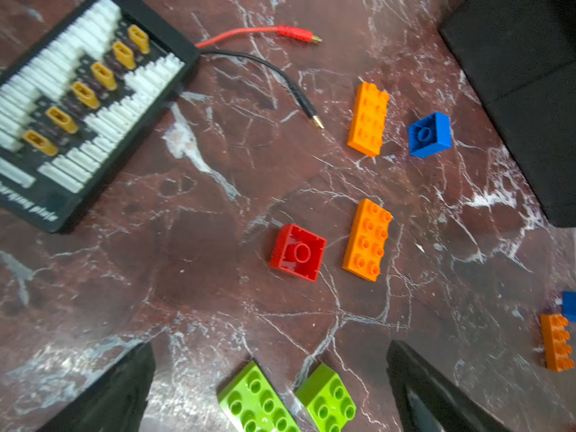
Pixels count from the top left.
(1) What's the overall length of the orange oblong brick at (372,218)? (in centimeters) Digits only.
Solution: 6.2
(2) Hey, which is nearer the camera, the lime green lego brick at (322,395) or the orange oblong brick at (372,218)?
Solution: lime green lego brick
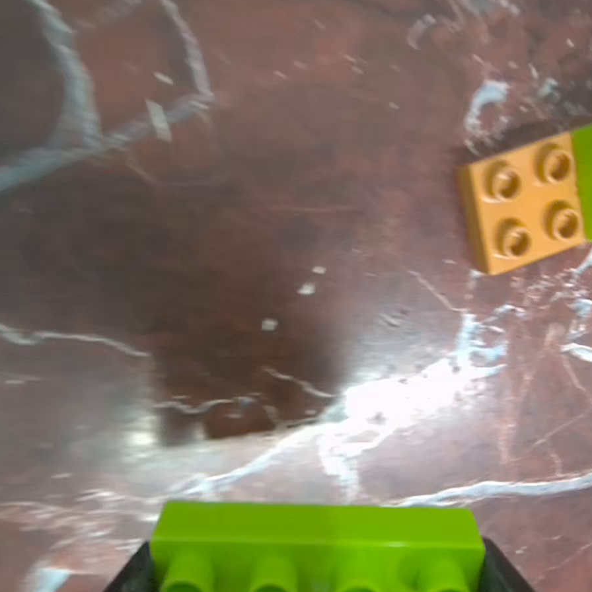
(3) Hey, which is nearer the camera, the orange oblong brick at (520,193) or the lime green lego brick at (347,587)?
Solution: lime green lego brick
